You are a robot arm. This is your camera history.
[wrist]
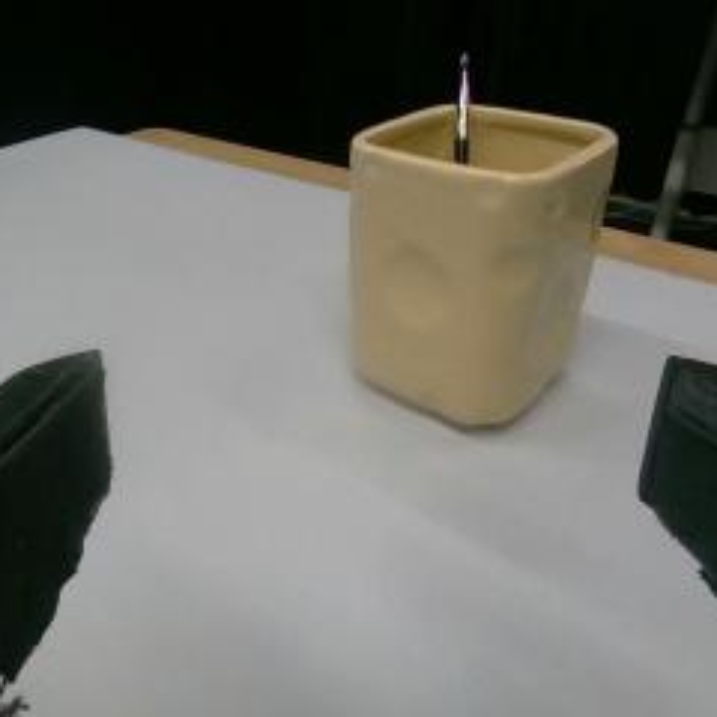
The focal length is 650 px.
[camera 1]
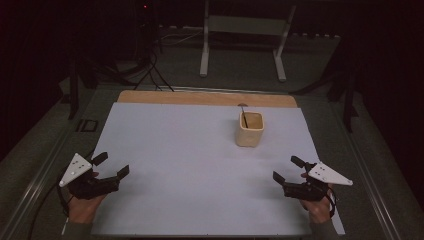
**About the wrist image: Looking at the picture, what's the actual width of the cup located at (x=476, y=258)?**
9.7cm.

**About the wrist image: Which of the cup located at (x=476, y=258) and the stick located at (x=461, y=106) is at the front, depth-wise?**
The cup.

